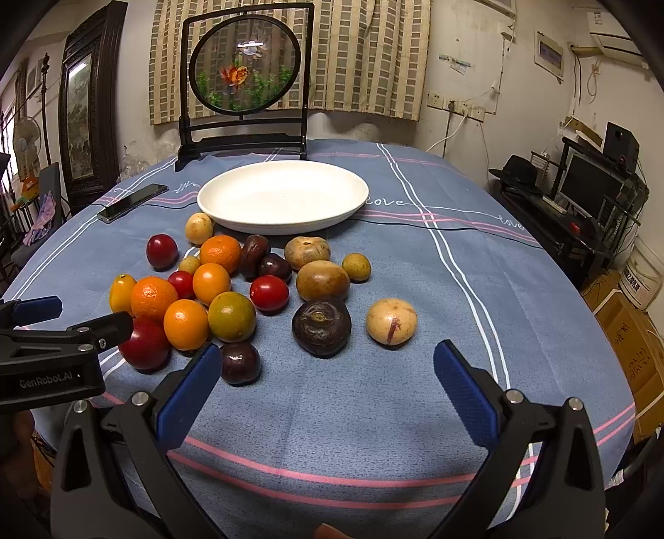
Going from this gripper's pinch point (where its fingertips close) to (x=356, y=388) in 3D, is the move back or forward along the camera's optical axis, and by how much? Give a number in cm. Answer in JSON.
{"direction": "forward", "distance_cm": 2.8}

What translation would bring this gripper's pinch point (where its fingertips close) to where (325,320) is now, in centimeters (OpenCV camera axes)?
(-0.3, 0.0, 5.3)

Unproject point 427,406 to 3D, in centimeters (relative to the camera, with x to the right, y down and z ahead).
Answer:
(6.6, 9.1, 14.4)

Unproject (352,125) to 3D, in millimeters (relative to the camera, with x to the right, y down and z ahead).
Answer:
(119, -722, 1126)

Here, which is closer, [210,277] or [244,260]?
[210,277]

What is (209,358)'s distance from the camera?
0.09 meters

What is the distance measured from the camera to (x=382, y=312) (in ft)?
0.60

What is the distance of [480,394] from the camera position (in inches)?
2.54

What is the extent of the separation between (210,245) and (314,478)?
215mm

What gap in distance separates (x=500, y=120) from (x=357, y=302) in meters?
1.47

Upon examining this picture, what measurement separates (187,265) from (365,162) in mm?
481

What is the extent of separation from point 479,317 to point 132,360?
0.956ft

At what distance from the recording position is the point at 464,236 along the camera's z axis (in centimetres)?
32.1

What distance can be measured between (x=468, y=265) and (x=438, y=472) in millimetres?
234

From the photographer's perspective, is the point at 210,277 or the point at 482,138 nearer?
the point at 210,277

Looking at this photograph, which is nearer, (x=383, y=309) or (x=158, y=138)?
(x=383, y=309)

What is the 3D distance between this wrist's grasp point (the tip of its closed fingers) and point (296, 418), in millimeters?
59

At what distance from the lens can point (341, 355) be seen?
0.593ft

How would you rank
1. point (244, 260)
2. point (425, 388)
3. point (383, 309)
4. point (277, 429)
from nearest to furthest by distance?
1. point (277, 429)
2. point (425, 388)
3. point (383, 309)
4. point (244, 260)

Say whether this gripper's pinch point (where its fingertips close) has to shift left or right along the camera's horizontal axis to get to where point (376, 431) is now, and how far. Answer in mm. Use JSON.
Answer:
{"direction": "right", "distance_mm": 28}

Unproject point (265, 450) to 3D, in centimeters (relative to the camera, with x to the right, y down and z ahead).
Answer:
(-3.6, 10.4, 11.6)

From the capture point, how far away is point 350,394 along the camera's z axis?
0.15 metres

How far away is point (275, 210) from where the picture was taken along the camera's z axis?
0.35m

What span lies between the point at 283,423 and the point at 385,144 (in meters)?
0.79

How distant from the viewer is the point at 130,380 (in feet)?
0.44

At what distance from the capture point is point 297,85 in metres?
0.92

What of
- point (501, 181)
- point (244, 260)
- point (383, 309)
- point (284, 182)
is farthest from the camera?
point (501, 181)
